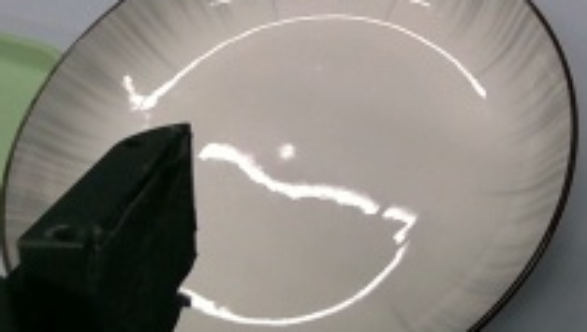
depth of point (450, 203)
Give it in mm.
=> Roughly 190 mm from the viewpoint.
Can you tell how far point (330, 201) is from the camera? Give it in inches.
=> Approximately 8.0 in.
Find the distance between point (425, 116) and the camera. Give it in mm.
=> I'd say 209 mm.
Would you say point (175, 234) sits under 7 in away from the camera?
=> yes
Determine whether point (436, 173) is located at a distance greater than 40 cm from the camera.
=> no
